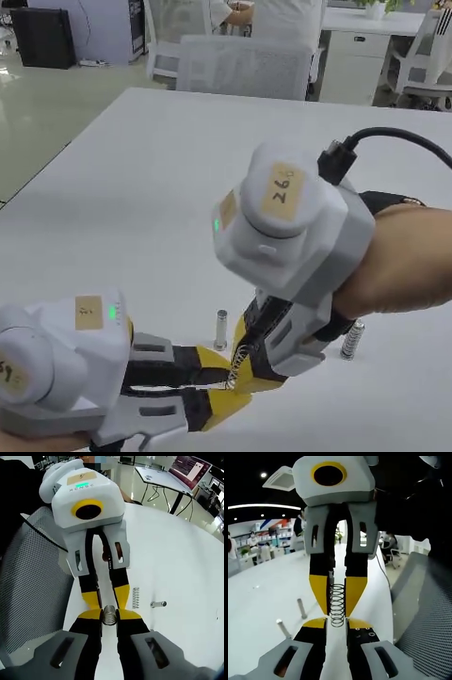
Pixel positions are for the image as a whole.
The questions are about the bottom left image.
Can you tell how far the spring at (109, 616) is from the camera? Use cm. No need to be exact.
Depth: 10cm.
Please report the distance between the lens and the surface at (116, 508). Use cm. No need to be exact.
Roughly 8cm.
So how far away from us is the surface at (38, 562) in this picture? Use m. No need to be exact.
It's 0.17m away.
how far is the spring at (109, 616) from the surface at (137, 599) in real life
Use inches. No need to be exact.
I'd say 6in.
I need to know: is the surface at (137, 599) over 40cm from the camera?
no
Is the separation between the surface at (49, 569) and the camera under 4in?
no
